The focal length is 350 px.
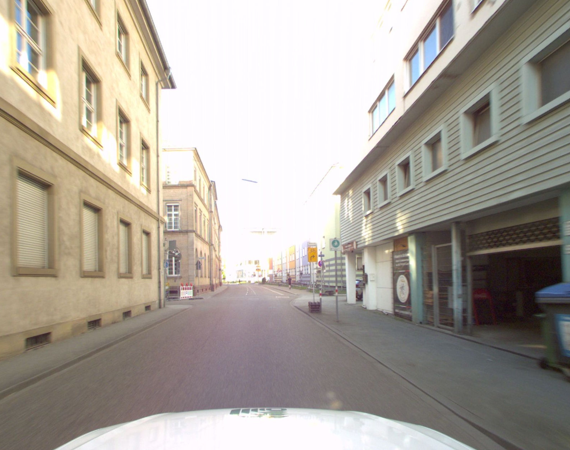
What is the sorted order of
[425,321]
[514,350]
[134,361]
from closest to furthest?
[134,361]
[514,350]
[425,321]

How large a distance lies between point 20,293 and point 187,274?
24.9 m

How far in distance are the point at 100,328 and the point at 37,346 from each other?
3.12 metres

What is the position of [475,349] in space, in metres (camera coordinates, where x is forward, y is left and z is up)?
(7.82, -4.19, -2.78)

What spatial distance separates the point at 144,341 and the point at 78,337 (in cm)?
175

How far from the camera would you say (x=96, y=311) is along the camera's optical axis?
32.8 ft

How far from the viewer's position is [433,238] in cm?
1201

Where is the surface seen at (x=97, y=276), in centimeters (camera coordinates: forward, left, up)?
(1068, 612, -164)

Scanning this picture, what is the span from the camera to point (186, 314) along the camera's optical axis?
1614 centimetres

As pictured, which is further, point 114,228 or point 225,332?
point 114,228

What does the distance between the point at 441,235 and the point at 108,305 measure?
1135 cm

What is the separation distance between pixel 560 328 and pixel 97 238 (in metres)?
11.6

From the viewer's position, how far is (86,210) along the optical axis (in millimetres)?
10318

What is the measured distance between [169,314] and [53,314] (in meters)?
8.17

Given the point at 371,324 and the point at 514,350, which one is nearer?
the point at 514,350

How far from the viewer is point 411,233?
39.1ft

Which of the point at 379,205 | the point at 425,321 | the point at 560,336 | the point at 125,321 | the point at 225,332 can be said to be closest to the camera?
the point at 560,336

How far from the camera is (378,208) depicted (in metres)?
14.6

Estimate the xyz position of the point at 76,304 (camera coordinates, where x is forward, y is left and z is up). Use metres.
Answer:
(8.79, 5.72, -2.12)

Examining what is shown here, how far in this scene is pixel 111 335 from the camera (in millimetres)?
9595

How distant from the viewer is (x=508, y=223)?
8497mm

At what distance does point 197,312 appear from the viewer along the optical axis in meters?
16.8

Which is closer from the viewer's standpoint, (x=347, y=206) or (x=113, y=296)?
(x=113, y=296)
